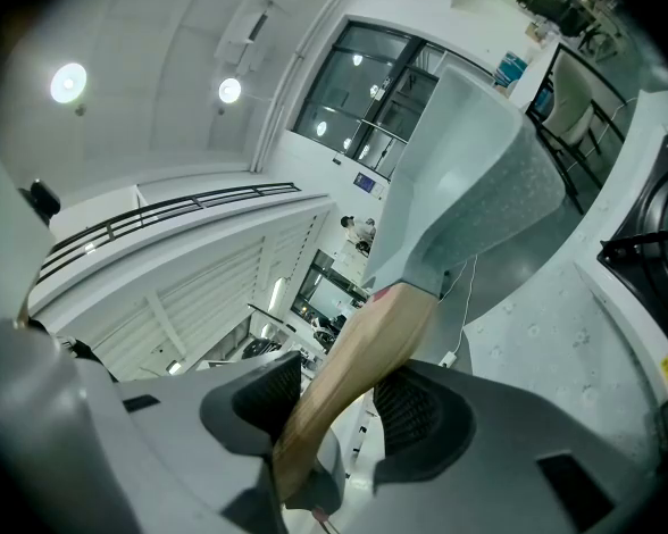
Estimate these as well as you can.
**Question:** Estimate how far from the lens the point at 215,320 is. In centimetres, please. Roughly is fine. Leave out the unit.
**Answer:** 299

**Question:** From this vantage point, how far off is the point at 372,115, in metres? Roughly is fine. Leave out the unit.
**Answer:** 3.14

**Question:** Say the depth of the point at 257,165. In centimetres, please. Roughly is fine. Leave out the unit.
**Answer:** 424

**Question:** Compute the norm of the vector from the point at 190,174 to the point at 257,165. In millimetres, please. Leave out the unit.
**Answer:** 1872

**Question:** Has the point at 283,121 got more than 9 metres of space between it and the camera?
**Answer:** no

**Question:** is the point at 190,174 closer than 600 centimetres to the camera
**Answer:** yes

